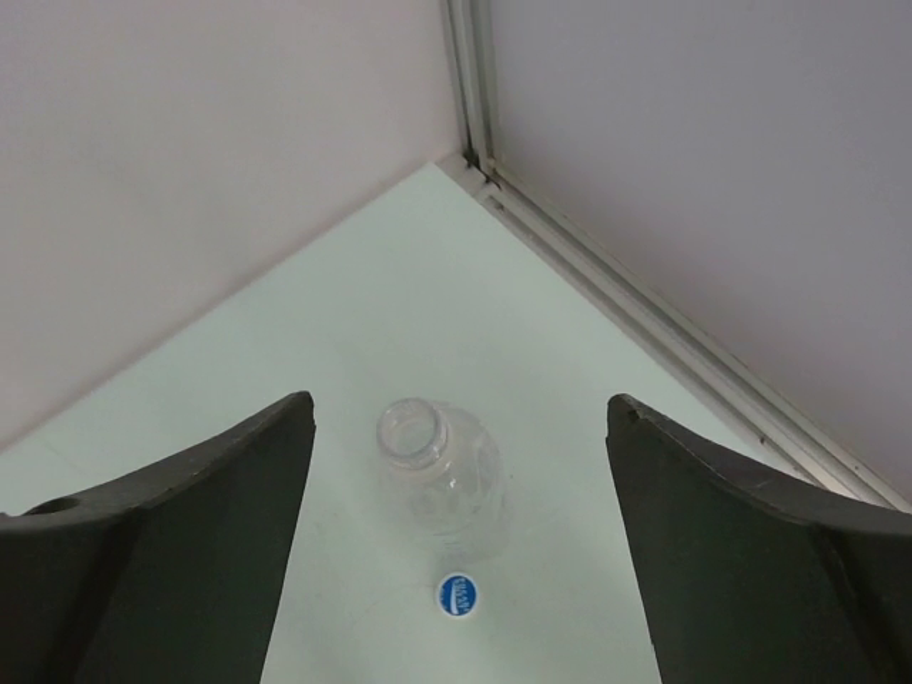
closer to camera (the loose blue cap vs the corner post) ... The loose blue cap
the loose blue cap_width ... 2.7 cm
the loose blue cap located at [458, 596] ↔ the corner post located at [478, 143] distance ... 42.5 cm
